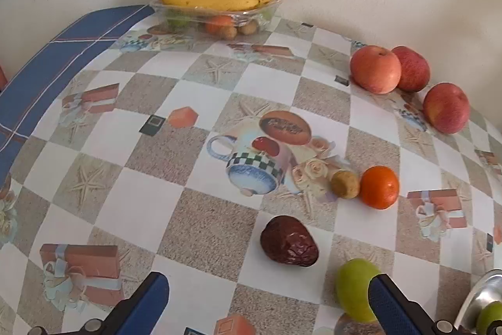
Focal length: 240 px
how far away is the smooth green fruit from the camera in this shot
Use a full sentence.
Measured from the camera, the smooth green fruit is 14.8 cm away.
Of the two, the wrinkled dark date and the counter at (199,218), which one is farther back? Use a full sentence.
Ranking the wrinkled dark date and the counter by depth, the farther comes out as the counter.
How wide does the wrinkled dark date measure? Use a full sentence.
The real width of the wrinkled dark date is roughly 4.1 cm.
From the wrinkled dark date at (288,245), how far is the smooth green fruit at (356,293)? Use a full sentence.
The wrinkled dark date and the smooth green fruit are 5.9 cm apart.
